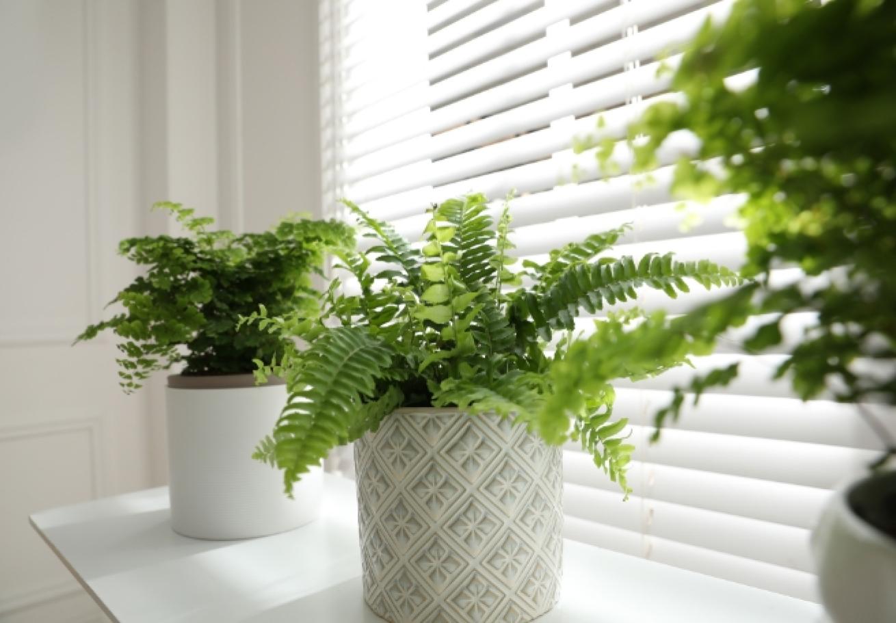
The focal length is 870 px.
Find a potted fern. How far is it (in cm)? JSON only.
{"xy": [219, 361], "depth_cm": 80.7}
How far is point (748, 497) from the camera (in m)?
0.734
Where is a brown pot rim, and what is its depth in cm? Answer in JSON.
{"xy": [219, 381], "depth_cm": 78.3}
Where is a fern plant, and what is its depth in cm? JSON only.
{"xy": [470, 338], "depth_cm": 58.1}
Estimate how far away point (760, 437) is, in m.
0.722
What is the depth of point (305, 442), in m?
0.494
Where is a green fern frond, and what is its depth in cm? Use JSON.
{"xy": [612, 287], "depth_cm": 58.2}
